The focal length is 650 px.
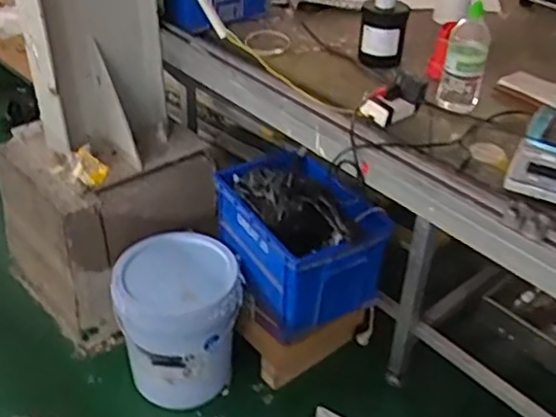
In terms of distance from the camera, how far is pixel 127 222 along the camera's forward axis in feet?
5.872

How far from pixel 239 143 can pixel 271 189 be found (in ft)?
2.723

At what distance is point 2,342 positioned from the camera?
1883mm

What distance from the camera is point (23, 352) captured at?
74.27 inches

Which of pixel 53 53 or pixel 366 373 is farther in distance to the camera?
pixel 366 373

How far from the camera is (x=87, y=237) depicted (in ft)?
5.573

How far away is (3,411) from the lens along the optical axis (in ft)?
5.716

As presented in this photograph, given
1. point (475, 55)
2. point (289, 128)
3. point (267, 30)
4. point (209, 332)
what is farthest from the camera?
point (267, 30)

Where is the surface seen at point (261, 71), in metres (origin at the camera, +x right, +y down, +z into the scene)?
(-0.037, -0.319, 1.505)

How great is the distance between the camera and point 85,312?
184.5 centimetres

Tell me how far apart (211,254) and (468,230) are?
2.502 ft

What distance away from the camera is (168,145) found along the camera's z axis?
1859 millimetres

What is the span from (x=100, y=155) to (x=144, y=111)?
0.551 ft

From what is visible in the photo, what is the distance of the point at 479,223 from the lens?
1.088 meters

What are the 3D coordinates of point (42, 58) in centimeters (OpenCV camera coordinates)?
(-58.0, -36.9, 160.8)

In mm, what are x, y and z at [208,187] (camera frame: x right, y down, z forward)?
(-214, -66, 2005)

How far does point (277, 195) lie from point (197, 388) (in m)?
0.559

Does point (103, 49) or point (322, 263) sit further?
point (103, 49)

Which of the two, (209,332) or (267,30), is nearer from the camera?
(209,332)

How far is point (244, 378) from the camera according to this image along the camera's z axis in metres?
1.769

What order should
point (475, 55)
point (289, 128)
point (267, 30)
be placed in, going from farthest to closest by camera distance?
1. point (267, 30)
2. point (289, 128)
3. point (475, 55)

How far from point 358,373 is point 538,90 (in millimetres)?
889

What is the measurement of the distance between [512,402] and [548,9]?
104.8 cm
